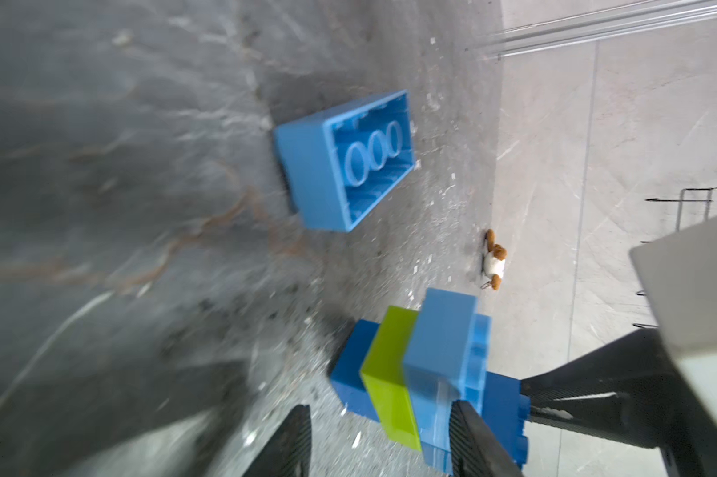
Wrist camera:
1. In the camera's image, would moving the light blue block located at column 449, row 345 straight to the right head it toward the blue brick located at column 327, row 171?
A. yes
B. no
B
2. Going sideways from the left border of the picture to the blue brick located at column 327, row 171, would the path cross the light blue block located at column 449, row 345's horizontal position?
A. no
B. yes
A
